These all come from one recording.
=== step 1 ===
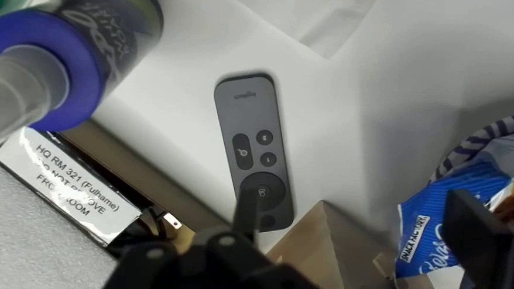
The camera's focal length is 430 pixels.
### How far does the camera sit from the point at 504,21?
Around 30.3 cm.

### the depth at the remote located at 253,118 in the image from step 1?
33.0 cm from the camera.

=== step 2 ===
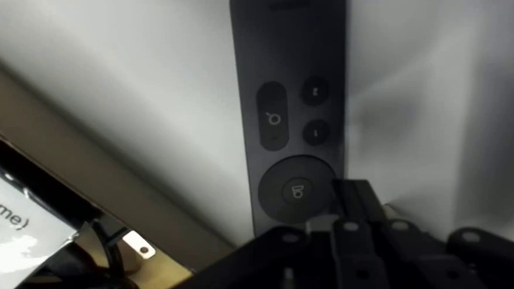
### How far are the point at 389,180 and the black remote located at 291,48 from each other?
About 8.9 cm.

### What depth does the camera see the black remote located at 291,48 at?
Somewhere near 17.7 cm.

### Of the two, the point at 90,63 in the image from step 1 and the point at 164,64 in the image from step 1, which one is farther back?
That's the point at 164,64 in the image from step 1.

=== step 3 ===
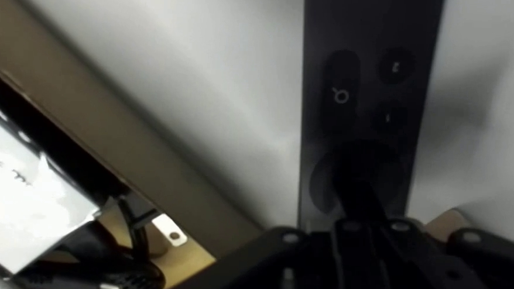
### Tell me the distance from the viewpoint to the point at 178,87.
Close to 15.9 cm.

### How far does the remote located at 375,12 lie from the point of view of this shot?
Around 14.3 cm.

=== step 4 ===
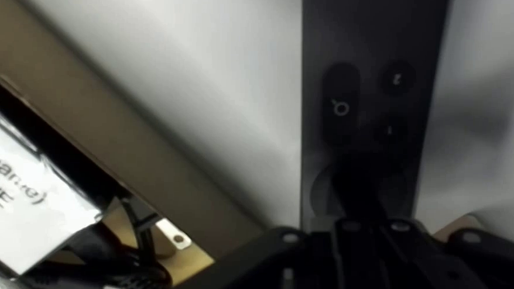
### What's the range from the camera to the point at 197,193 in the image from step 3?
16.2 cm, roughly.

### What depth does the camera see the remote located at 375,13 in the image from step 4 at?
13.9 cm.

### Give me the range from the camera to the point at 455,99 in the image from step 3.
I'd say 16.4 cm.

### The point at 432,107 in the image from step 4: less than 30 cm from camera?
yes

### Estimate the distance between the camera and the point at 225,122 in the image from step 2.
About 19.2 cm.

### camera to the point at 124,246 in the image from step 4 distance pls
I'd estimate 16.0 cm.

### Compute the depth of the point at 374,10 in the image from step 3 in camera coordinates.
The point at 374,10 in the image from step 3 sits about 14.3 cm away.

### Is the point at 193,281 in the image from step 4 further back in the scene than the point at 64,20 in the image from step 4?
no

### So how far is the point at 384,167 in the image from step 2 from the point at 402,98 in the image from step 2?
roughly 3.7 cm

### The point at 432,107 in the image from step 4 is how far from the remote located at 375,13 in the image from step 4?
Best guess: 4.4 cm.

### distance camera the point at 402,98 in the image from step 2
The camera is 19.8 cm from the point at 402,98 in the image from step 2.

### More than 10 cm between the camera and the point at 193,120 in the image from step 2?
yes

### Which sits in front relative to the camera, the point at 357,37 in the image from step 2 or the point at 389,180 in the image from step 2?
The closer one is the point at 357,37 in the image from step 2.

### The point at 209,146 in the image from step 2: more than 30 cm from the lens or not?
no

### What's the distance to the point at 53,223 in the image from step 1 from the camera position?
Depth: 32.5 cm.

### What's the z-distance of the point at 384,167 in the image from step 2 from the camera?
I'd say 21.4 cm.

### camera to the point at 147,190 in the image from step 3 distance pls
About 13.5 cm.

